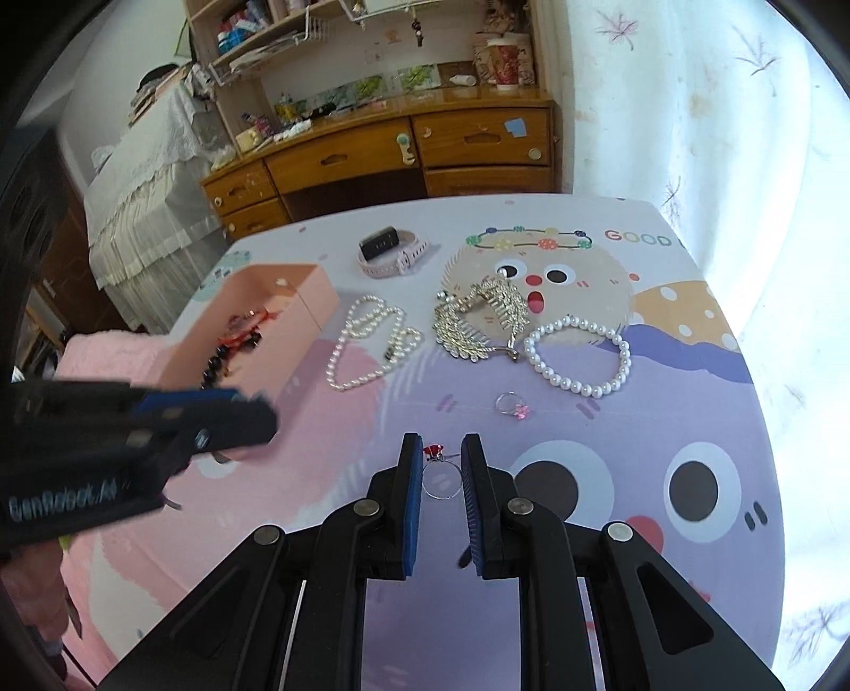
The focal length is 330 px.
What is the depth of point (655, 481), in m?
0.161
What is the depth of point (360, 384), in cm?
24.1
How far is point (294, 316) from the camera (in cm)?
24.9
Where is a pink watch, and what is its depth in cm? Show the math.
Pixel: (411, 248)
Opposite edges: (363, 271), (424, 240)
Size in pixels = √((424 − 363)² + (271 − 240)²) = 68 px
Real size ≈ 6.7 cm
Distance from the camera = focal length × real size / size in pixels = 330 × 6.7 / 68 = 32.5 cm
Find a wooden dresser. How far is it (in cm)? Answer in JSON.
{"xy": [473, 140], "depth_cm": 66.7}
